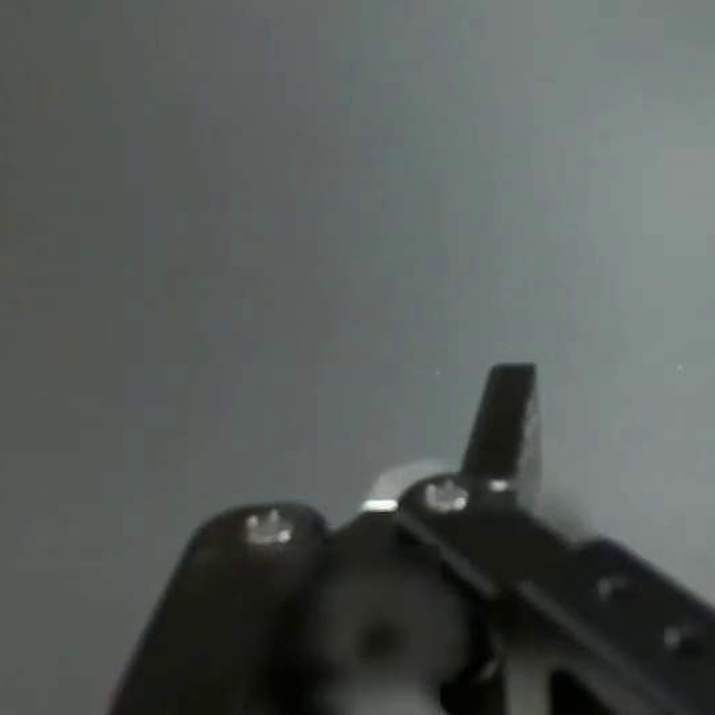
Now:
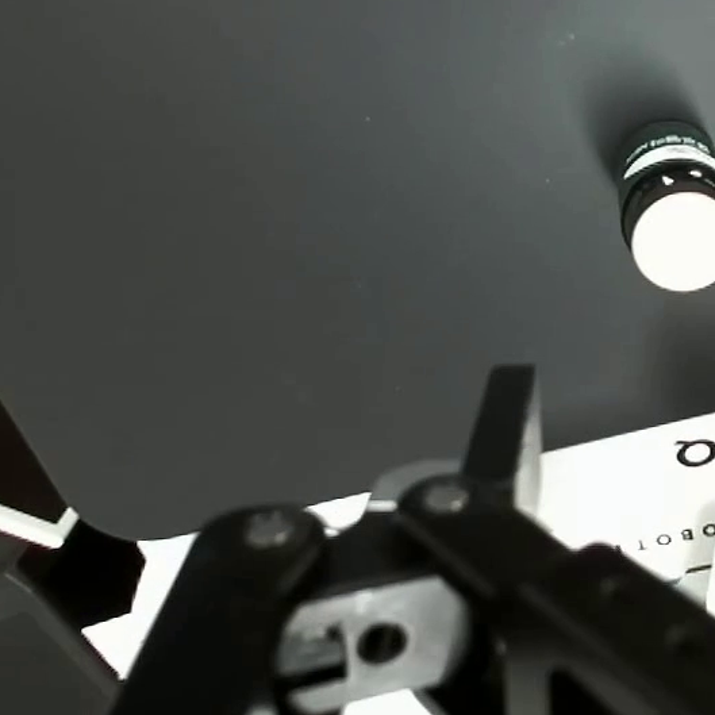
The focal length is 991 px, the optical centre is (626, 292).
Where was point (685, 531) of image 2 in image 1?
out of view
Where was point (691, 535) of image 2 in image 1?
out of view
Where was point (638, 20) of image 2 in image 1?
[581, 486]
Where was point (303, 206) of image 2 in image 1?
hidden
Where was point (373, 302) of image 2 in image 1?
hidden
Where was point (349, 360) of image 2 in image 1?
hidden
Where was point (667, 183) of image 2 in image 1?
hidden
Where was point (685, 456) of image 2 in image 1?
out of view
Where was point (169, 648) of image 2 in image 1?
on the gripper
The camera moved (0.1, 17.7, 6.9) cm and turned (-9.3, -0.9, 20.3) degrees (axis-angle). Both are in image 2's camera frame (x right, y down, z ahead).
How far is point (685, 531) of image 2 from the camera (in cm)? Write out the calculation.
Match in image 1: out of view, so can't triangulate
Depth ≈ 73.3 cm
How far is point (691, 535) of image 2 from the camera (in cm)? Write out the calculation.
Match in image 1: out of view, so can't triangulate
Depth ≈ 73.5 cm
